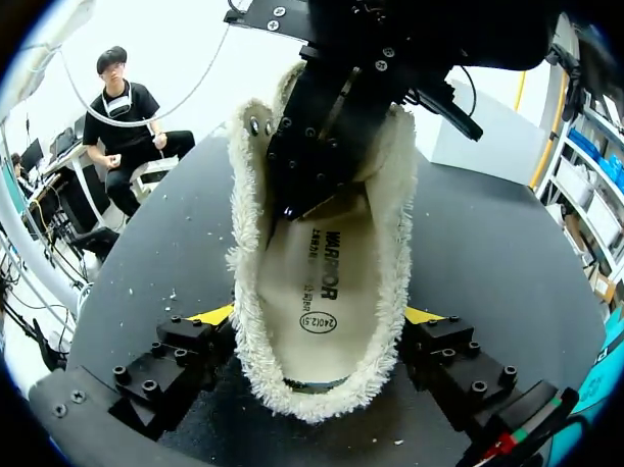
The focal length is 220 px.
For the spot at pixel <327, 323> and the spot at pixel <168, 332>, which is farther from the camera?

spot at pixel <327, 323>

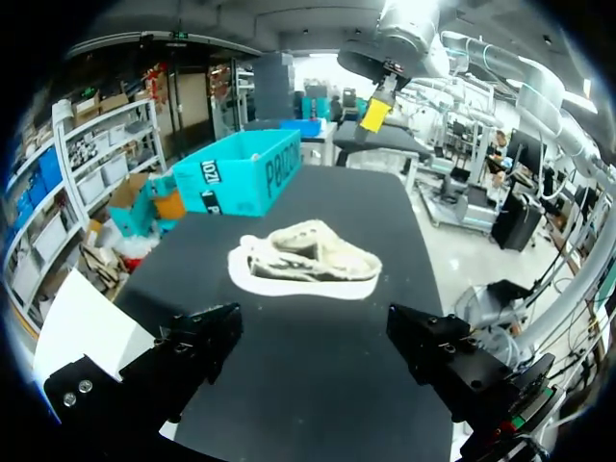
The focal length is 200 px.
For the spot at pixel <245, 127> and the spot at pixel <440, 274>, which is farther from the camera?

spot at pixel <245, 127>

